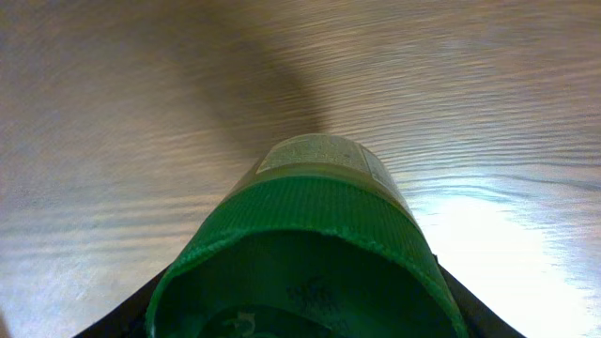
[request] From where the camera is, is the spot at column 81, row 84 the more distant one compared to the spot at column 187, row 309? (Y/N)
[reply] Y.
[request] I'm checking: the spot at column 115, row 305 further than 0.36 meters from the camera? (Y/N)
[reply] N.
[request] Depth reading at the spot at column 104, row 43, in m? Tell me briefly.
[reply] Estimated at 0.170 meters.
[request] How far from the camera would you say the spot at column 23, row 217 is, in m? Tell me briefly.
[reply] About 0.210 meters from the camera.
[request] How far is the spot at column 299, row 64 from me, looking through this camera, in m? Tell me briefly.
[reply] Close to 0.165 meters.
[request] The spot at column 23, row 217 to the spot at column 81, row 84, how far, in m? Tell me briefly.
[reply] Close to 0.110 meters.
